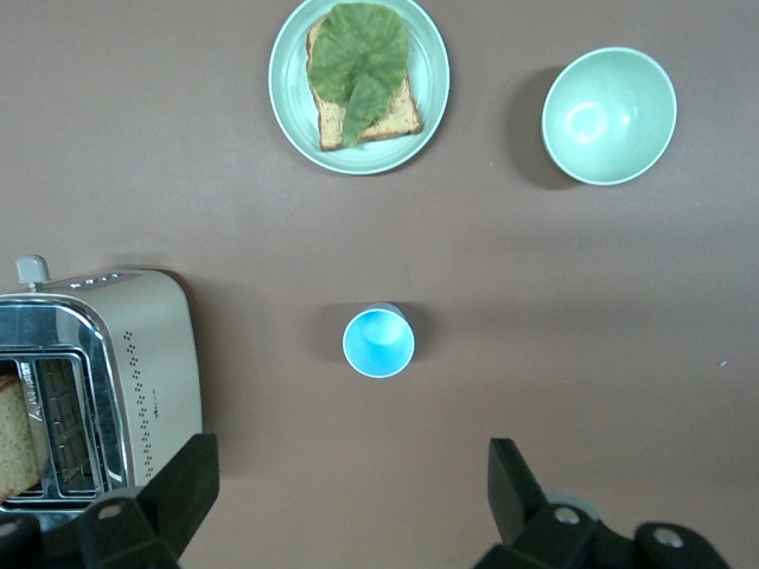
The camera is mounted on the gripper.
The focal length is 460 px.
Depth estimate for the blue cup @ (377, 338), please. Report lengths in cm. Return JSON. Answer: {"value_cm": 56.5}
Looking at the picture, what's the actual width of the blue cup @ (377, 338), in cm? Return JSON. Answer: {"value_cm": 8.6}
